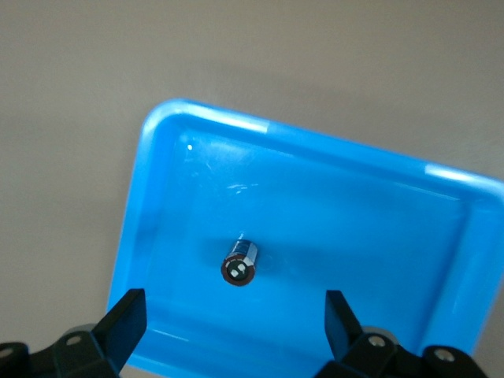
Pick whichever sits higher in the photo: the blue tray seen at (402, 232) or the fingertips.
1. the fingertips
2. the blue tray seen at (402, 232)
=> 2. the blue tray seen at (402, 232)
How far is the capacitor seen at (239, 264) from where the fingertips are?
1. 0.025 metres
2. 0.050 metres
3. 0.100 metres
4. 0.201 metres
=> 3. 0.100 metres
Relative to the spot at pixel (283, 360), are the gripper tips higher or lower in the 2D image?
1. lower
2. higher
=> 2. higher
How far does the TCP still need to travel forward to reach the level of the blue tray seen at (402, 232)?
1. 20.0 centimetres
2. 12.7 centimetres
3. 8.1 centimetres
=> 2. 12.7 centimetres
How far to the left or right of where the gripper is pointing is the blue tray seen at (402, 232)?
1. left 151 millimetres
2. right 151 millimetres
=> 2. right 151 millimetres
